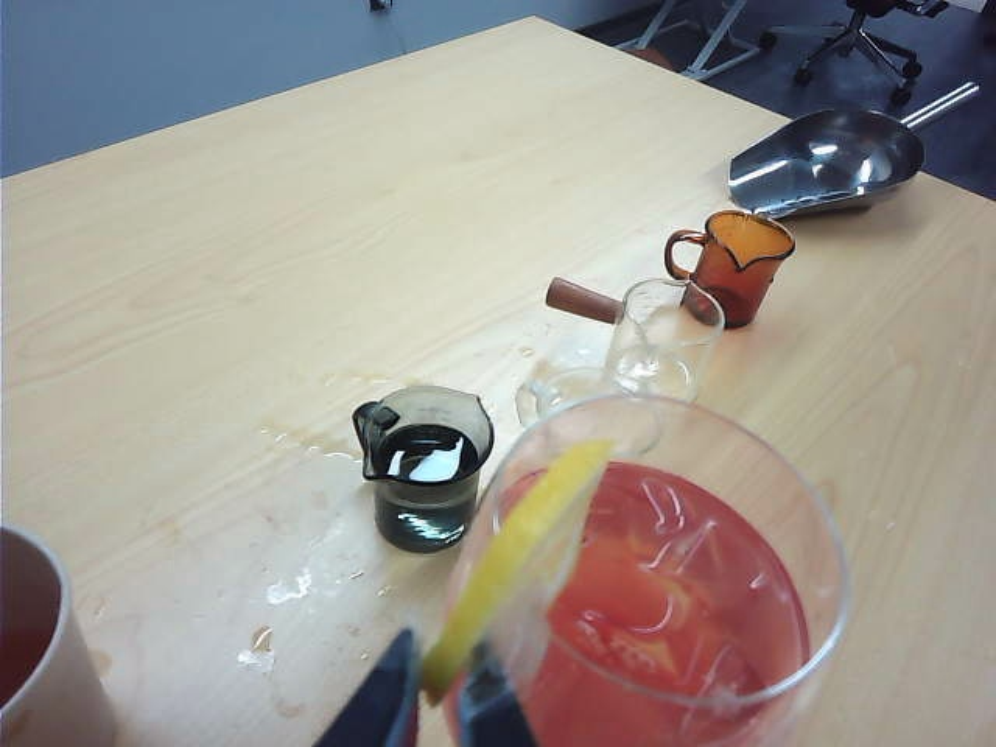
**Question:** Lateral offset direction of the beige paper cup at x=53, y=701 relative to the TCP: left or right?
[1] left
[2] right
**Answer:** [1] left

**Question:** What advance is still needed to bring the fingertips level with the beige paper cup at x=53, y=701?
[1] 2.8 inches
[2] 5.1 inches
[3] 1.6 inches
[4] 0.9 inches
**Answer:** [1] 2.8 inches

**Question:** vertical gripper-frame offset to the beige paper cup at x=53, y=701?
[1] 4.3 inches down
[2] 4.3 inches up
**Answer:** [1] 4.3 inches down

